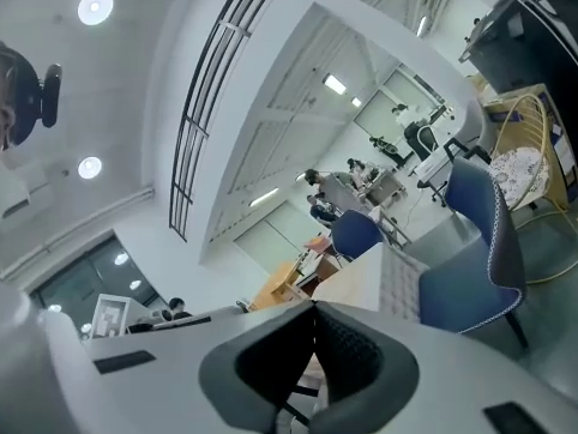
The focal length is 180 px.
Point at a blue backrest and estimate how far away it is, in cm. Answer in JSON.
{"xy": [354, 231], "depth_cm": 158.1}
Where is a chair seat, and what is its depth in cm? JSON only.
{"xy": [458, 296], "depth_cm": 54.4}
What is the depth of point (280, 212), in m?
6.616
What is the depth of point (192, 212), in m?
3.066
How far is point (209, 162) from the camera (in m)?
2.348
